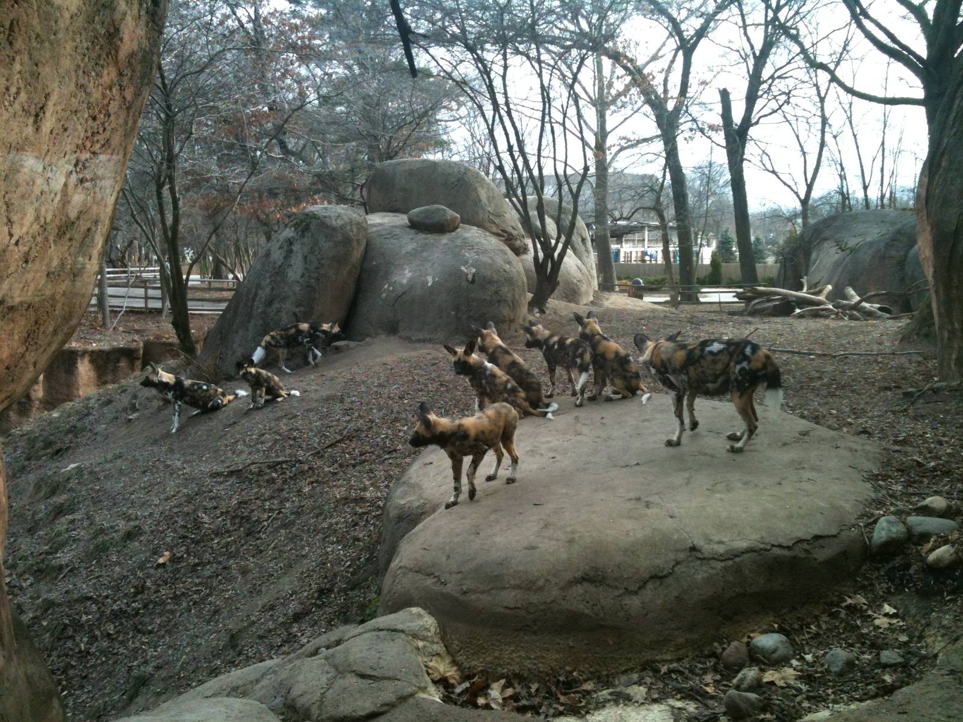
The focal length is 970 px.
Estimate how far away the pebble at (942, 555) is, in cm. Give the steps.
Opposite edges: (927, 567), (956, 551)
Real span: about 17.2 cm
Span in pixels = sqrt((956 - 927)^2 + (567 - 551)^2) = 33 px
Distance = focal length * real span / span in pixels = 970 * 17.2 / 33 = 505.6 cm
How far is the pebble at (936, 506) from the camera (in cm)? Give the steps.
Opposite edges: (917, 505), (953, 510)
Real span: about 22.5 cm
Span in pixels = sqrt((953 - 917)^2 + (510 - 505)^2) = 36 px
Distance = focal length * real span / span in pixels = 970 * 22.5 / 36 = 606.2 cm
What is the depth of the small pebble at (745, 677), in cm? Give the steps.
Opposite edges: (732, 681), (762, 681)
Real span: about 12.3 cm
Span in pixels = 762 - 732 = 30 px
Distance = focal length * real span / span in pixels = 970 * 12.3 / 30 = 397.7 cm
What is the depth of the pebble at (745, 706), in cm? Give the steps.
Opposite edges: (722, 703), (762, 703)
Real span: about 16.4 cm
Span in pixels = 762 - 722 = 40 px
Distance = focal length * real span / span in pixels = 970 * 16.4 / 40 = 397.7 cm
